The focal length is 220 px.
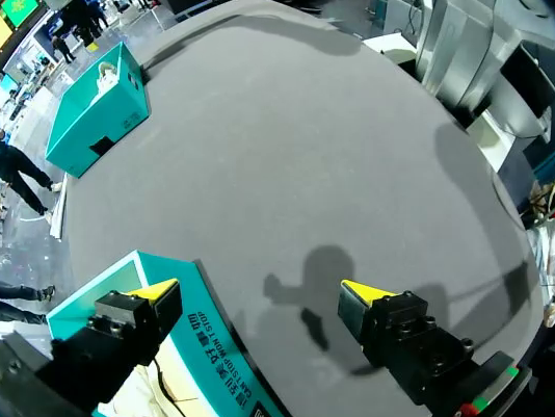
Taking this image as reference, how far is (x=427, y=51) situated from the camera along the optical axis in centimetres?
51.2

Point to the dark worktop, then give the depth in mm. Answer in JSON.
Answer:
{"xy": [288, 144], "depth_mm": 374}

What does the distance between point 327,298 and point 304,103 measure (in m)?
0.35

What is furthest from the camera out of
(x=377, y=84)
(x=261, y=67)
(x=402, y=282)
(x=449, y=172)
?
(x=261, y=67)

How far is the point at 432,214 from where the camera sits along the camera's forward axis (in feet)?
0.99

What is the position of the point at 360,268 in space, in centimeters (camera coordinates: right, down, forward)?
(12.1, 8.8, 29.7)

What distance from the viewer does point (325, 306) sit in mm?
288

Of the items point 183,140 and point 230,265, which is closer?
point 230,265

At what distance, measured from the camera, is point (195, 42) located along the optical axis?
55.6 centimetres

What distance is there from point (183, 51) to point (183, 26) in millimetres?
296

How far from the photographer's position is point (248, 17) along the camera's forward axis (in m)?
0.57

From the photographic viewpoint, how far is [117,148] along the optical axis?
0.44 meters

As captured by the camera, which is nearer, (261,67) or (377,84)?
(377,84)

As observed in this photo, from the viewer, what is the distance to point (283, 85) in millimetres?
422

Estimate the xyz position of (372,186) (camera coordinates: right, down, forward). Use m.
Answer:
(0.154, -0.035, 0.331)

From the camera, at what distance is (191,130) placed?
41.6 cm

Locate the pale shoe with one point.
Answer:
(148, 414)

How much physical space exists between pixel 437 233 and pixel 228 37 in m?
0.76

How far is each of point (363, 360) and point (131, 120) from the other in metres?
0.69
